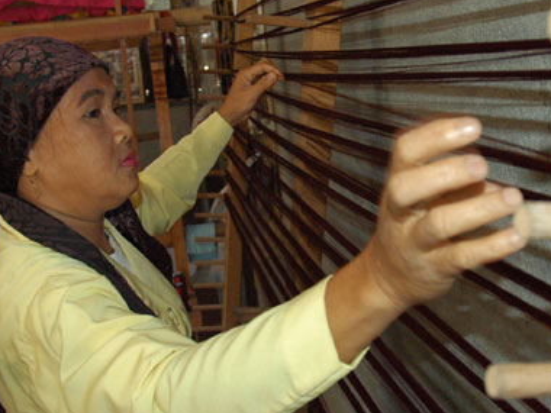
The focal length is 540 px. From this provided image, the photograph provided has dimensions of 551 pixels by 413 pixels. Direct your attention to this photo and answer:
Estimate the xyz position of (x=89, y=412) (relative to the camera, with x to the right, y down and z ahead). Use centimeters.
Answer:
(-23, 26, 70)

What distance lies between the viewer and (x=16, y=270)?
0.93 metres

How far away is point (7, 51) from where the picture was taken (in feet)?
3.64

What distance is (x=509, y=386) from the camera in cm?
31

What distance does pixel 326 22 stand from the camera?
1.01 m

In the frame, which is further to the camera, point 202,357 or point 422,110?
point 422,110

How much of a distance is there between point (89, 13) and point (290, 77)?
7.30ft

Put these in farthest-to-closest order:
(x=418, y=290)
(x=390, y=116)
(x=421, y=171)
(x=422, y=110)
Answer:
(x=390, y=116) → (x=422, y=110) → (x=418, y=290) → (x=421, y=171)

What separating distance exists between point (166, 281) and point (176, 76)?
5.79 meters

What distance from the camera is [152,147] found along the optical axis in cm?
770

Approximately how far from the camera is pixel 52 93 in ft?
3.48

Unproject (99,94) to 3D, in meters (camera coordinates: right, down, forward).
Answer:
(-0.35, -0.23, 1.14)

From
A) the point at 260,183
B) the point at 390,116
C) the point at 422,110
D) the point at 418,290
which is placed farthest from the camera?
the point at 260,183

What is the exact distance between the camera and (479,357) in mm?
614

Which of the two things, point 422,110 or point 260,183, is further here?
point 260,183

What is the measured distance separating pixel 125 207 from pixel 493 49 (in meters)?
1.12

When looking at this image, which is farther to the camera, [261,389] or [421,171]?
[261,389]

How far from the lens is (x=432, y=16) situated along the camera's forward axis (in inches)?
35.9

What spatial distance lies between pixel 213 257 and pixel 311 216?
327 cm

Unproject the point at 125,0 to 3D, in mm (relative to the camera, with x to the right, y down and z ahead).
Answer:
(-840, -1166, 3186)

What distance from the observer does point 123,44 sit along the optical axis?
271 cm

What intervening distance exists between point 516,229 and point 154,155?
7.47 metres

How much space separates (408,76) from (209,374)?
0.46 m
